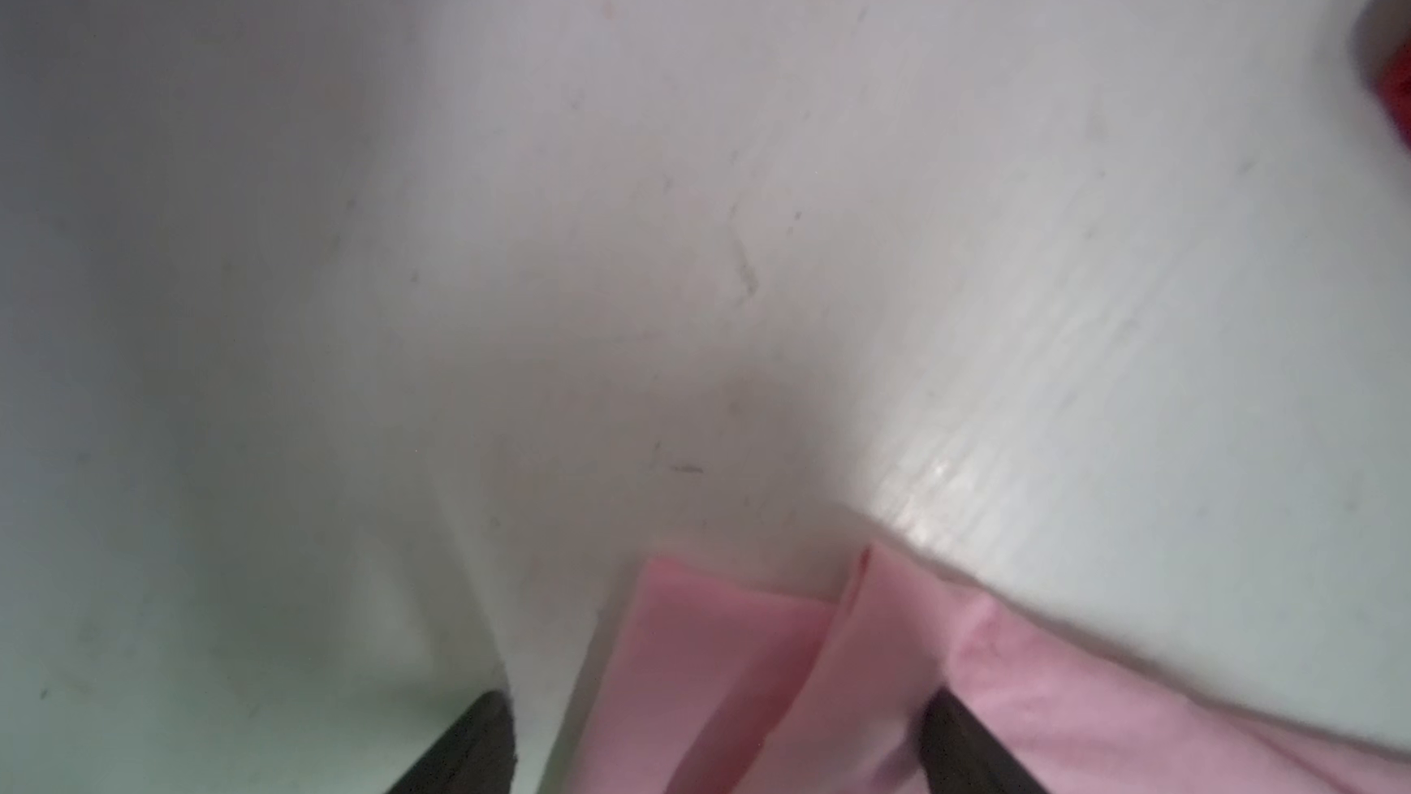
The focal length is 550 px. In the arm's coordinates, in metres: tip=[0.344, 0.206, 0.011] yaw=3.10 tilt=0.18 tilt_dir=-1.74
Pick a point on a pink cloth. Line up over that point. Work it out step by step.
Pink cloth: pixel (744, 782)
Spot straight below the gripper: (718, 720)
Gap right in the picture ≈ 0.004 m
Gap up in the picture ≈ -0.008 m
Picture right, in the arm's axes = (cos(yaw), sin(yaw)) = (cos(3.10), sin(3.10)) = (-0.999, 0.042)
Picture up, in the arm's axes = (-sin(yaw), cos(yaw)) = (-0.042, -0.999)
Move = gap right * picture right + gap up * picture up = 0.004 * (-0.999, 0.042) + (-0.008) * (-0.042, -0.999) = (-0.004, 0.008) m
New position = tip + move = (0.344, 0.206) + (-0.004, 0.008) = (0.340, 0.214) m
Distance to move = sqrt((-0.004)^2 + 0.008^2) = 0.009 m
Lined up to begin with (within 0.02 m)? 0.009 < 0.02, so yes
